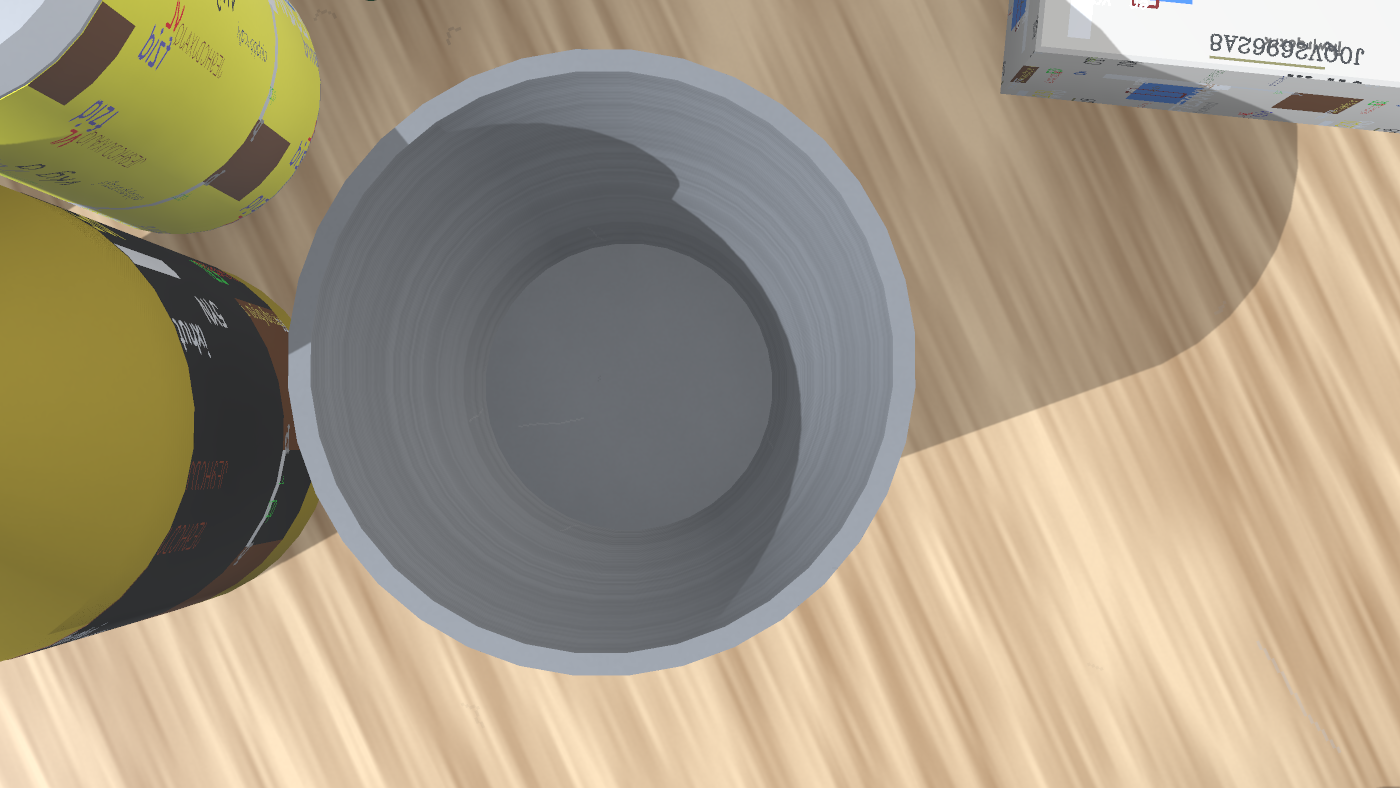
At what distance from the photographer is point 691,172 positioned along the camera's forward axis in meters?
0.310

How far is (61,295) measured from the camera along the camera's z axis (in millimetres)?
244

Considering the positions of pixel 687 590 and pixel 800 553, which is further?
pixel 687 590

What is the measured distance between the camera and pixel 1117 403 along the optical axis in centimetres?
37.0

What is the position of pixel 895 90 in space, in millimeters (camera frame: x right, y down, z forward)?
(37, -57, 372)

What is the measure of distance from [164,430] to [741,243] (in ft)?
0.374

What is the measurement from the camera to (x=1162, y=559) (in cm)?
36.9

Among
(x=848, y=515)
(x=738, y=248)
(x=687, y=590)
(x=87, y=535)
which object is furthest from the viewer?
(x=738, y=248)

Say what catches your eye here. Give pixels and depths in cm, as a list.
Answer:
- cup (601, 362): 36.6 cm

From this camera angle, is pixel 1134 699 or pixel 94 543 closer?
pixel 94 543

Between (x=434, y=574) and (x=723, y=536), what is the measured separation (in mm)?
66

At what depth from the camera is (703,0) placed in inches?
14.66

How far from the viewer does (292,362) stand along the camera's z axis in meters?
0.266

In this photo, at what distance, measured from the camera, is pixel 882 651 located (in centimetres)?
36.9

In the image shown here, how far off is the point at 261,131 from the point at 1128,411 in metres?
0.164

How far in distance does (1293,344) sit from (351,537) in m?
0.191

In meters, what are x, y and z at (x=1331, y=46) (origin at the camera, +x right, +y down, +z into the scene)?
(0.105, -0.058, 0.331)

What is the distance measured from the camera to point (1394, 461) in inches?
14.56
